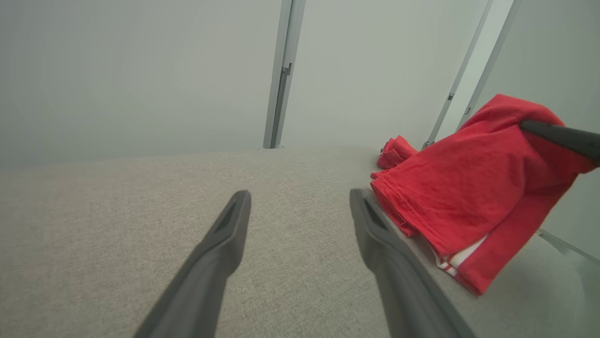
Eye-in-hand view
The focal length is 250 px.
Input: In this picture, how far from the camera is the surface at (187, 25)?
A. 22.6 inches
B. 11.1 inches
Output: A. 22.6 inches
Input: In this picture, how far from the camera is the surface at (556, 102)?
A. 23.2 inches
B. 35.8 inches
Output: B. 35.8 inches
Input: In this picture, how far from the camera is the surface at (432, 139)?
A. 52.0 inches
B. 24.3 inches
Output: A. 52.0 inches
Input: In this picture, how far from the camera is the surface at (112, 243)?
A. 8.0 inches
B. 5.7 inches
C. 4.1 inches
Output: A. 8.0 inches
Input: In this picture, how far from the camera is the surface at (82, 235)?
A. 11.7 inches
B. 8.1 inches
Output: B. 8.1 inches
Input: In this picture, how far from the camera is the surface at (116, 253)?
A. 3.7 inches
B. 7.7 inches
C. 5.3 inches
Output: B. 7.7 inches
